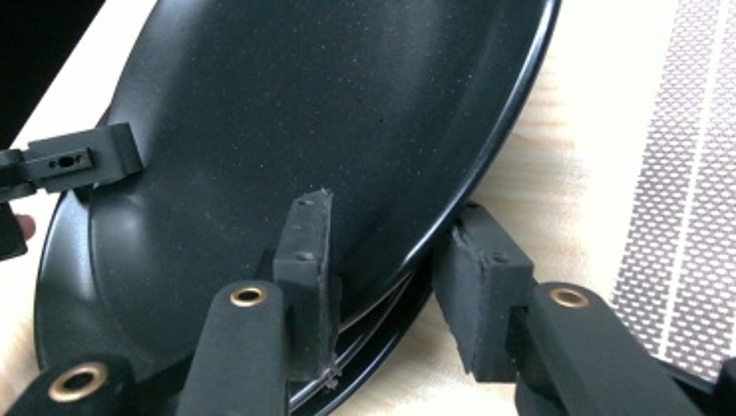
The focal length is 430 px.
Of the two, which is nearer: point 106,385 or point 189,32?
point 106,385

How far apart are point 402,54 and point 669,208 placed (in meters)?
0.09

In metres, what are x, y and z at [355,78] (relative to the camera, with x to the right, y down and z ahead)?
(-0.005, -0.048, 0.161)

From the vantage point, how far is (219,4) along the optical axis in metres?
0.21

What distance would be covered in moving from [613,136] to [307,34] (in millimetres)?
121

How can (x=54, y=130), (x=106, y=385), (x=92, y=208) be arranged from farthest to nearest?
(x=54, y=130) → (x=92, y=208) → (x=106, y=385)

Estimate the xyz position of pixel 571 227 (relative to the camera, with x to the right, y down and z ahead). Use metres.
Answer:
(0.061, 0.006, 0.133)

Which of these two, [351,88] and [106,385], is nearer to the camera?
[106,385]

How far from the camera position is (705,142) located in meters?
0.12

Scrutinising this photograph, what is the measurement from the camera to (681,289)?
4.52 inches

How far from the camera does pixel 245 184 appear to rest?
0.18m

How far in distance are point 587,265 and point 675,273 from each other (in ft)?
0.07

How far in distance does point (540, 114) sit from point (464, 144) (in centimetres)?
8.0

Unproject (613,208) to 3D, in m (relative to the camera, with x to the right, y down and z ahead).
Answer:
(0.072, 0.000, 0.130)

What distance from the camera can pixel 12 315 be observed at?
0.881 feet

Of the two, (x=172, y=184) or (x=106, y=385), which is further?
(x=172, y=184)

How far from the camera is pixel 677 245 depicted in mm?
119

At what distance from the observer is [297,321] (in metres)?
0.07

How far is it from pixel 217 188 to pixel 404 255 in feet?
0.41

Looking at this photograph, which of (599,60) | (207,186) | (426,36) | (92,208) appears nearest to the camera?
(426,36)

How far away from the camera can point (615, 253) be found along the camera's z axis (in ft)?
0.41

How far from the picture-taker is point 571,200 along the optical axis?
0.448ft

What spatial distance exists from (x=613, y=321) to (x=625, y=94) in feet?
0.34
